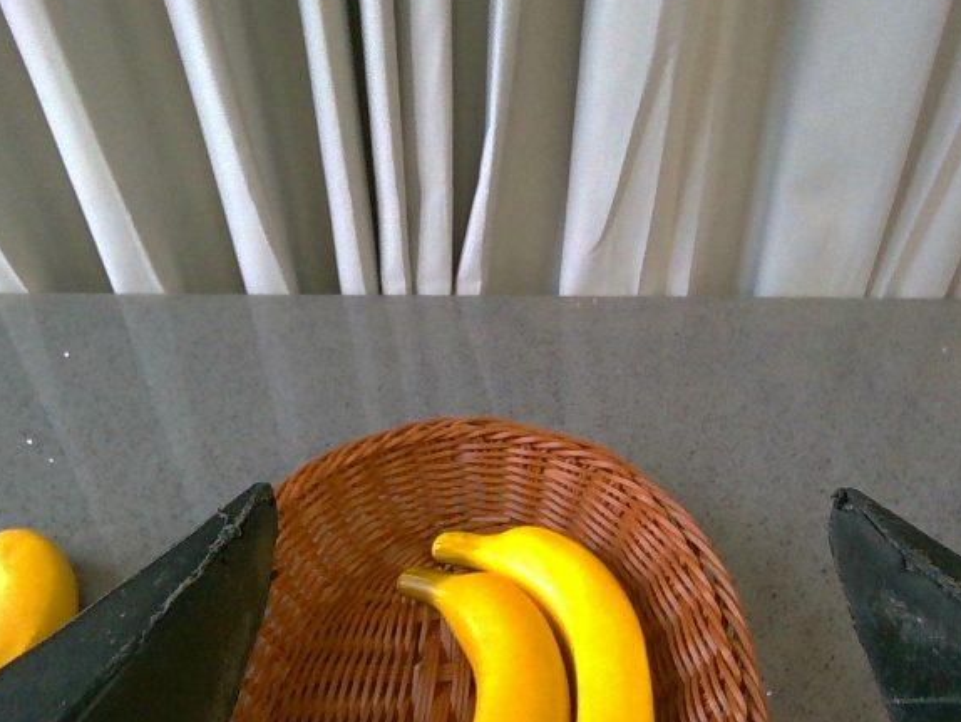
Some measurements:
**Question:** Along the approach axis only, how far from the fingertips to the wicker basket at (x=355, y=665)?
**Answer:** 12.1 centimeters.

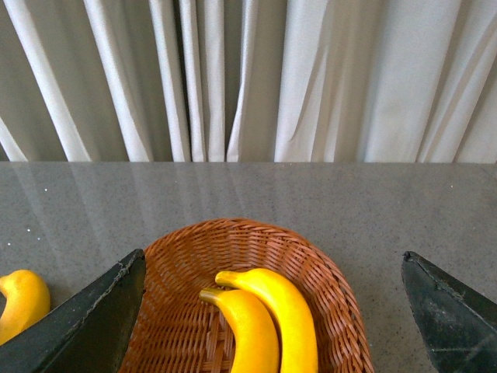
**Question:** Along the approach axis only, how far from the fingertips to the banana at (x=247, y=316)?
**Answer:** 11.4 centimeters.

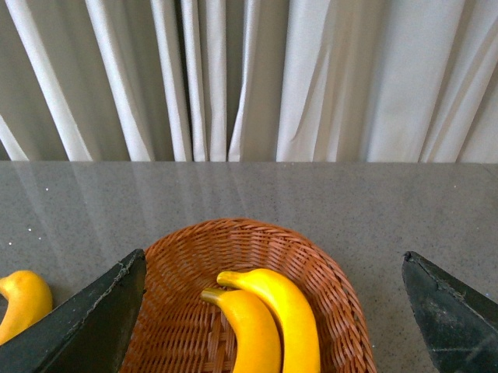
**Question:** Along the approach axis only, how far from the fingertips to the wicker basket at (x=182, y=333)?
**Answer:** 12.1 centimeters.

